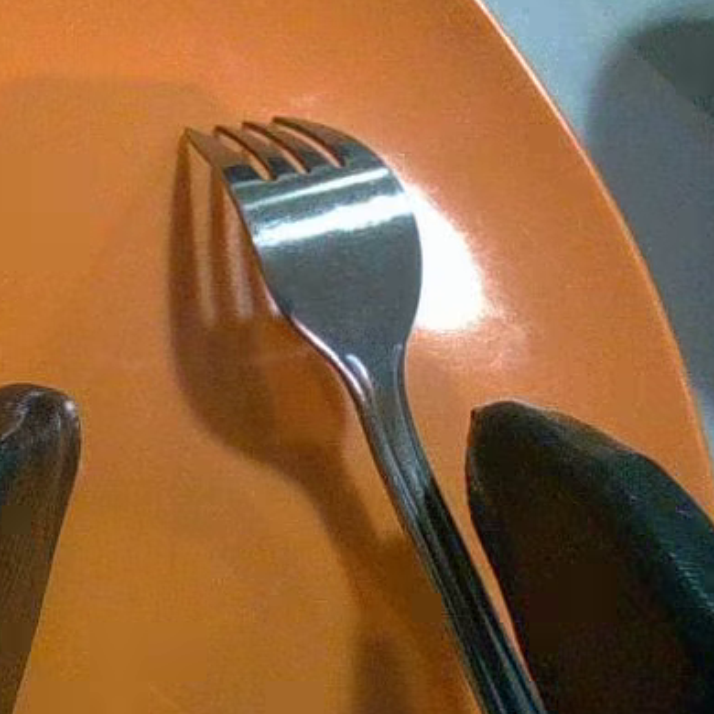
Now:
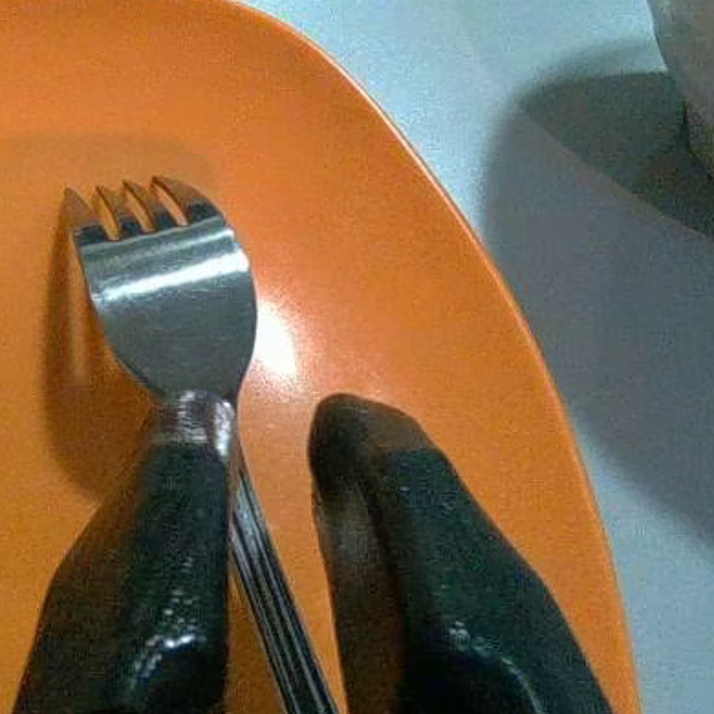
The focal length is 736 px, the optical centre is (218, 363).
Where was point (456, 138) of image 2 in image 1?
[558, 69]
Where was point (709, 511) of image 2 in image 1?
out of view
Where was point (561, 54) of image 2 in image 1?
out of view
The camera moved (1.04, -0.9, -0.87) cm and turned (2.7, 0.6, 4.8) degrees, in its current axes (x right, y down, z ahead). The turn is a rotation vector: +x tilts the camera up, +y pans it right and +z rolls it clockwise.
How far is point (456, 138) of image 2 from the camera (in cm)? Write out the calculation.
Match in image 1: (558, 69)
Lens distortion: small
Without the rotation = (558, 69) rotated by (-2.7, -0.6, -4.8) degrees = (519, 83)
Disparity in x = 519 - 456 = 63 px
Pixels from centre = 519 - 218 = 301 px
Depth = (focal length × move right - pixels from centre × move ahead) / disparity = (736 × 1.04 - 301 × (-0.87)) / 63 = (765.44 - (-261.87)) / 63 = 1027.31 / 63 = 16.3 cm
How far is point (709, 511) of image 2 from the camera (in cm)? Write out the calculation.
Match in image 1: out of view, so can't triangulate
Depth by eye ≈ 12.7 cm
